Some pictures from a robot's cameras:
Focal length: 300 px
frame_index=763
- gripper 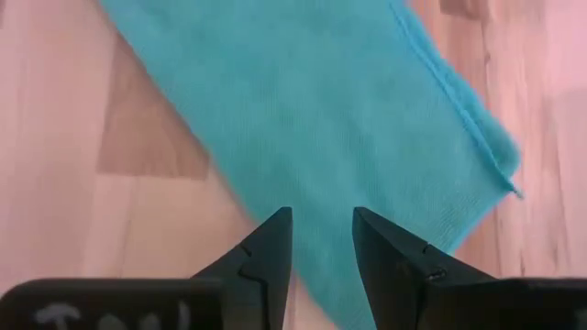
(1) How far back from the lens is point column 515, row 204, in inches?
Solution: Roughly 6.9 inches.
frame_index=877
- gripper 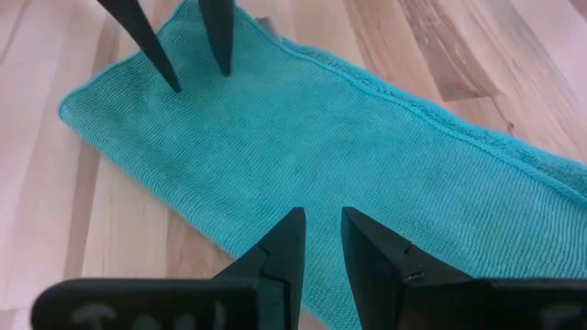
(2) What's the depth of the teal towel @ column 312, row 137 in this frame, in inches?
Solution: Roughly 7.0 inches.
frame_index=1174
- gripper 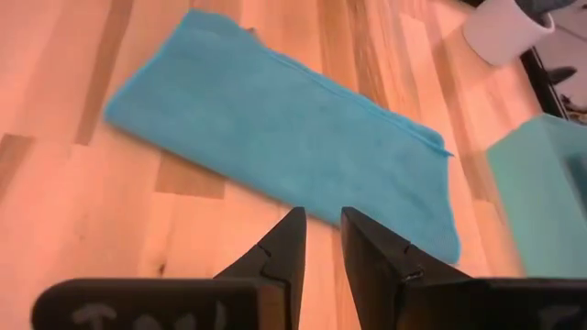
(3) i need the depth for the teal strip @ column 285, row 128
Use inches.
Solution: Roughly 10.1 inches.
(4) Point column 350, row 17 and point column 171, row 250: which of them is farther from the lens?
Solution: Point column 350, row 17.
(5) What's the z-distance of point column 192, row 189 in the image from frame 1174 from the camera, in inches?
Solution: Roughly 8.2 inches.
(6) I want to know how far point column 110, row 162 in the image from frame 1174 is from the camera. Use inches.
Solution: Roughly 7.7 inches.
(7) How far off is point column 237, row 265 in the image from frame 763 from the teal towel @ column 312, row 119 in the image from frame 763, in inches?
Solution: Roughly 4.1 inches.
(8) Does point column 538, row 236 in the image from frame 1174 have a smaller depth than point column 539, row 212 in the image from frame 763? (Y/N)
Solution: N.
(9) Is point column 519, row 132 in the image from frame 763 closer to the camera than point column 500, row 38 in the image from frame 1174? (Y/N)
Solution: Y.
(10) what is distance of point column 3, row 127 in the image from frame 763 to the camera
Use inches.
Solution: Roughly 4.7 inches.
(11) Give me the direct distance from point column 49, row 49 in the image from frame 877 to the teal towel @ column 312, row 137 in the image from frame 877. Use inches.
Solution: Roughly 9.0 inches.
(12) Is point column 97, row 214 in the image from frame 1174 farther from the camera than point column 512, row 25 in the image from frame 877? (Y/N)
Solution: N.
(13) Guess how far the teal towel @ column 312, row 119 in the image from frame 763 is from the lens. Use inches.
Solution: Roughly 6.1 inches.
